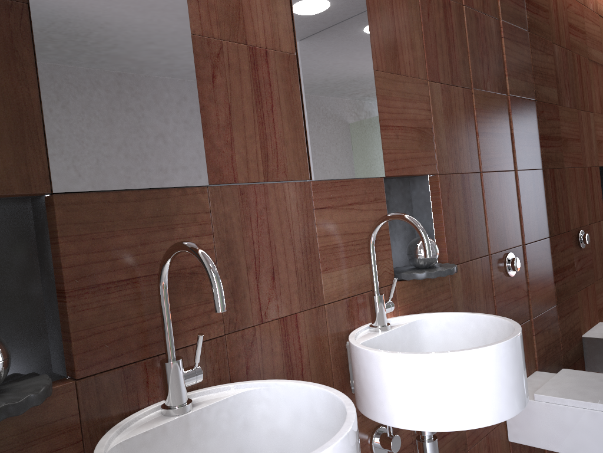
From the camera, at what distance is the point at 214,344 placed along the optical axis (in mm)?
1087

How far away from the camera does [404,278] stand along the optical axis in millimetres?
1581

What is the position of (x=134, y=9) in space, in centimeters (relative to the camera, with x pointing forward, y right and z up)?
(100, -32, 42)

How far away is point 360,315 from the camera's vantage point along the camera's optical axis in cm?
143

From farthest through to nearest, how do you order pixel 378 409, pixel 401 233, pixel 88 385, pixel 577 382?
pixel 577 382, pixel 401 233, pixel 378 409, pixel 88 385

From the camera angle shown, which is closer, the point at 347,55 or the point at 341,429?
the point at 341,429

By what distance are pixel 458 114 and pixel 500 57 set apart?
19.1 inches

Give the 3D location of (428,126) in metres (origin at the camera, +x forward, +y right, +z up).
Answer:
(1.75, 0.43, 0.33)

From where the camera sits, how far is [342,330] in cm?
137

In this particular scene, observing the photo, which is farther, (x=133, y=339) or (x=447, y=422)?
(x=447, y=422)

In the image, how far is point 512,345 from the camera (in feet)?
3.75

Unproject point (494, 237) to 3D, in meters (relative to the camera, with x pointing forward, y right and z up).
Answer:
(2.04, 0.75, -0.04)

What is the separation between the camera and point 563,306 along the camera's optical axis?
95.3 inches

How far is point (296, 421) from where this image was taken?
1.01 m

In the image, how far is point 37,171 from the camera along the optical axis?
0.86 metres

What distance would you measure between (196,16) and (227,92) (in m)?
0.17

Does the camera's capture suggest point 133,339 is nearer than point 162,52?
Yes

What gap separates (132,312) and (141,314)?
0.06 ft

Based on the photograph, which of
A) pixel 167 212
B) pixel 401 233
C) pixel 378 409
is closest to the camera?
pixel 167 212

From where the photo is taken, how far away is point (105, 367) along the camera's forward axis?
92 centimetres

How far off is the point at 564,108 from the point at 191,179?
194 cm

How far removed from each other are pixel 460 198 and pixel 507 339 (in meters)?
0.82

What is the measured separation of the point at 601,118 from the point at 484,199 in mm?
726
